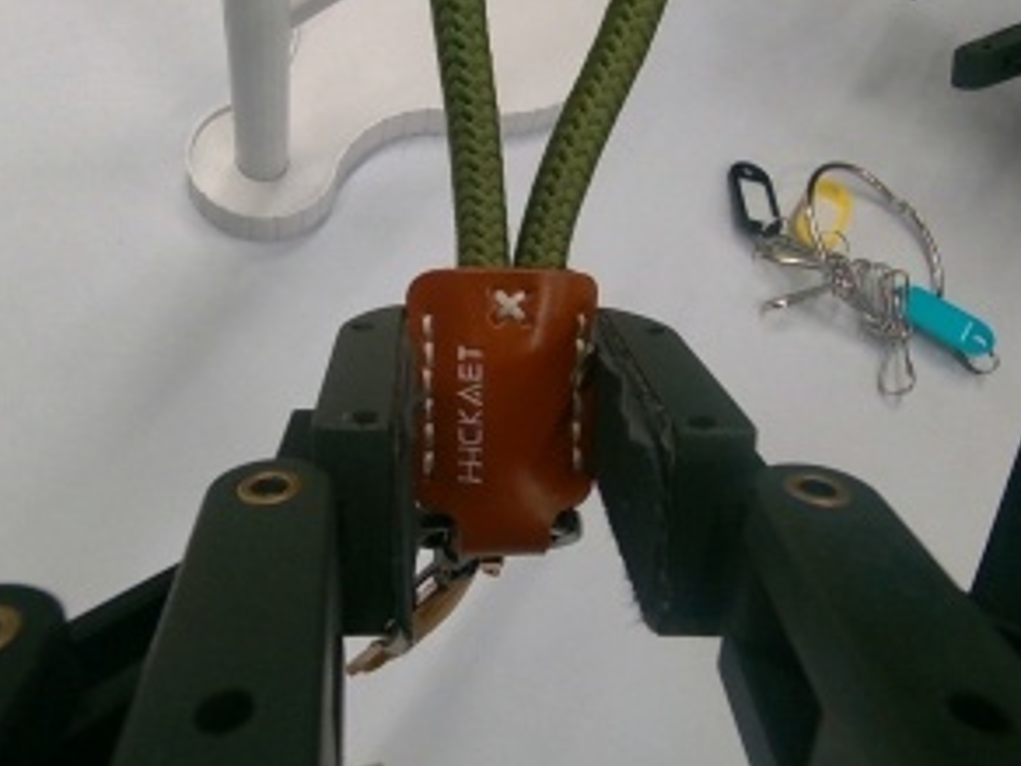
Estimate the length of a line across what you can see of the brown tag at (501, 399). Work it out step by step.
Physical span ≈ 4.0 cm
Edge pixels: (501, 271), (501, 554)
Span in the image = 554 - 271 = 283 px
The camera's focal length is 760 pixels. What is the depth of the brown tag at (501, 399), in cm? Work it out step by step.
Distance from the camera = focal length × physical span / span in the image = 760 × 4.0 / 283 = 10.7 cm
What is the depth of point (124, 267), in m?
0.280
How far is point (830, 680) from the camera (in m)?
0.057
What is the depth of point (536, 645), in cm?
26.0
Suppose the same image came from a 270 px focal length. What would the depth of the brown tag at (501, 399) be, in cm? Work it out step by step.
Distance from the camera = focal length × physical span / span in the image = 270 × 4.0 / 283 = 3.8 cm
